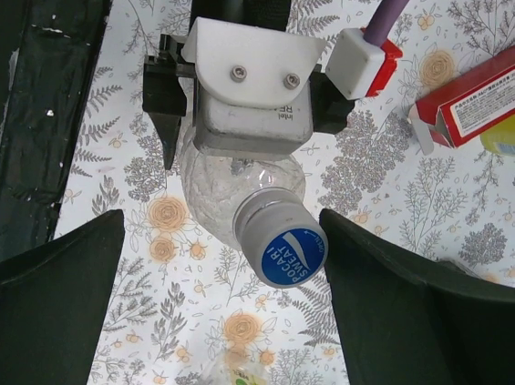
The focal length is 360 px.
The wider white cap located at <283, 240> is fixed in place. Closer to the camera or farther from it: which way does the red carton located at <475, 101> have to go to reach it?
closer
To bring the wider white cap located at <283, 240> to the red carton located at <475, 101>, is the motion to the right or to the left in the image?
right
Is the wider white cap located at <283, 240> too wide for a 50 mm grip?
No.
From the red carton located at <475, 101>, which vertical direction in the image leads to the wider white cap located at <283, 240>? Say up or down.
down
